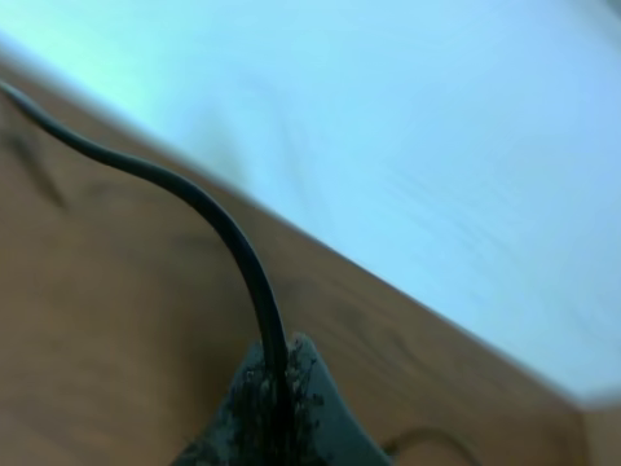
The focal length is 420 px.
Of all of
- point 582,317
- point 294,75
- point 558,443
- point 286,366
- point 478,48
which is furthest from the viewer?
point 558,443

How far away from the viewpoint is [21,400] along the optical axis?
30.1 cm

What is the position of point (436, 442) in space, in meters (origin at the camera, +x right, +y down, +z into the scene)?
(0.149, 0.249, 0.514)

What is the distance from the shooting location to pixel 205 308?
0.426 metres

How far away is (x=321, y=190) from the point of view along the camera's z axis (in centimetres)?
47.4

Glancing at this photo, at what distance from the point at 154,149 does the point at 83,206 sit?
109mm

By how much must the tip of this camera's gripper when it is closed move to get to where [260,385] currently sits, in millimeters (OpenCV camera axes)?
(0, -6, -17)

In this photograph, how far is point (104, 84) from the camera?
41.9cm

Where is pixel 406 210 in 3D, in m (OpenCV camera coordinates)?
(0.105, -0.025, 0.476)

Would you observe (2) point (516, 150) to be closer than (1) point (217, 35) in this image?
No

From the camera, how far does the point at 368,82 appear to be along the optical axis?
37.6 cm

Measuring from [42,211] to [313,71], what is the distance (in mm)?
287

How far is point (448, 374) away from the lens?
581 millimetres

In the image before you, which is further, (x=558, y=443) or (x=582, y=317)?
(x=558, y=443)

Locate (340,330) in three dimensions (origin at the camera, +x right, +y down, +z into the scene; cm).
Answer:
(3.5, 11.8, 51.3)

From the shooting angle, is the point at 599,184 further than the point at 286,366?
Yes

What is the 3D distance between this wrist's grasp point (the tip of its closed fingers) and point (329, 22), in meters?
0.326

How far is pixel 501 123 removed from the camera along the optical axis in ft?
1.266

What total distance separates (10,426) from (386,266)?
0.421 metres

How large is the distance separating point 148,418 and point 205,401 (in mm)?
54

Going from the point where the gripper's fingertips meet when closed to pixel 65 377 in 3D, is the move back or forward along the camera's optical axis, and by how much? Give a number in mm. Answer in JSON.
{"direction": "forward", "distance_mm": 231}

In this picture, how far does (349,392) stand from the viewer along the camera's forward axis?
1.570 feet

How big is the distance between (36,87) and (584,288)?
0.665 m

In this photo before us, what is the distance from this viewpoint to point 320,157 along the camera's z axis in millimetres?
441

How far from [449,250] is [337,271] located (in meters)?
0.141

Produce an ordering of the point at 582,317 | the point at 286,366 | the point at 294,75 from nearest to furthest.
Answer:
1. the point at 286,366
2. the point at 294,75
3. the point at 582,317

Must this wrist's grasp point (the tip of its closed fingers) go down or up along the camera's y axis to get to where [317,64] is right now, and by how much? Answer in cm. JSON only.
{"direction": "up", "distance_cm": 18.4}
